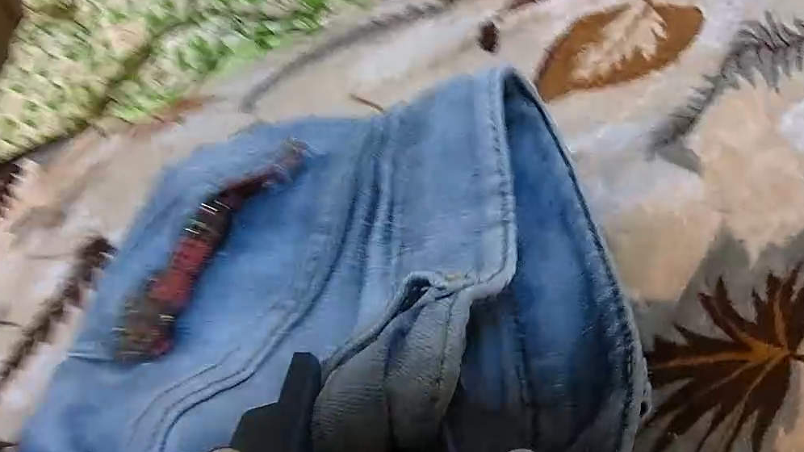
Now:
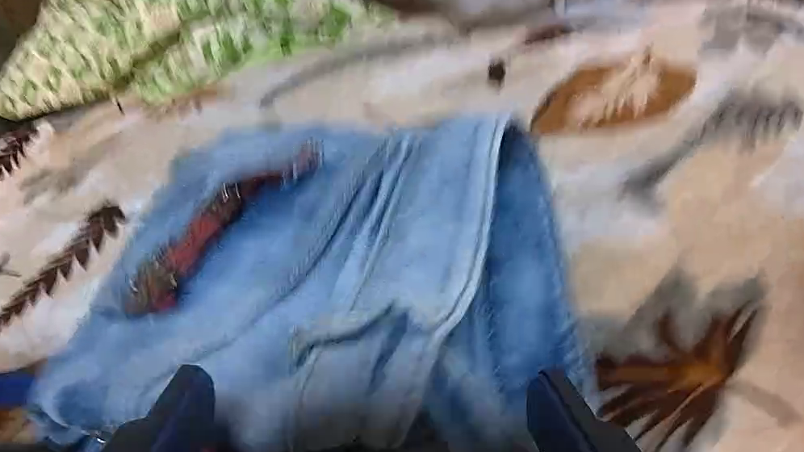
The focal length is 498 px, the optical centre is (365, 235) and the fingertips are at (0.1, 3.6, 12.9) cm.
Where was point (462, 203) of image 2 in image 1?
[474, 178]
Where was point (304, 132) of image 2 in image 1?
[290, 129]
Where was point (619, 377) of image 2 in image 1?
[679, 367]
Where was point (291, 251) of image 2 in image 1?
[295, 264]
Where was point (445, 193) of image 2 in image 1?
[453, 169]
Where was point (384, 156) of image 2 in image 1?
[377, 140]
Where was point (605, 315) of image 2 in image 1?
[654, 294]
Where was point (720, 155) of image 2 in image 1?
[744, 98]
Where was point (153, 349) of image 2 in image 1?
[159, 395]
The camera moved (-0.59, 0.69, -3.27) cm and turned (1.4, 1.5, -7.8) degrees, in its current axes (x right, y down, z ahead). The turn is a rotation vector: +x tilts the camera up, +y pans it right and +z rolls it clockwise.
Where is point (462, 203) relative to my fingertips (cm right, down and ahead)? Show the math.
In image 1: (474, 178)
Lens distortion: small
Corrected for the turn = (474, 178) rotated by (-1.4, -1.5, 7.8) degrees = (466, 205)
Shift in x = 466 - 462 = 4 px, too small to triangulate
Depth ~ 18.6 cm
Right of the camera = (x - centre x) * depth / focal length = (462 - 365) * 18.6 / 498 = 3.6 cm
Down from the camera = (y - centre y) * depth / focal length = (203 - 235) * 18.6 / 498 = -1.2 cm
Offset = (right, down, depth) - fingertips = (3.6, -1.2, 18.6) - (0.1, 3.6, 12.9) = (3.5, -4.8, 5.7) cm
Between the fingers? no
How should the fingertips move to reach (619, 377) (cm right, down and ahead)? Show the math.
In image 1: (679, 367)
Lens distortion: too large to triangulate
Depth ~ 19.1 cm
Right of the camera ~ 11.1 cm
Down from the camera ~ 6.2 cm
Offset = (right, down, depth) - fingertips = (11.1, 6.2, 19.1) - (0.1, 3.6, 12.9) = (11.0, 2.6, 6.2) cm
Between the fingers? no
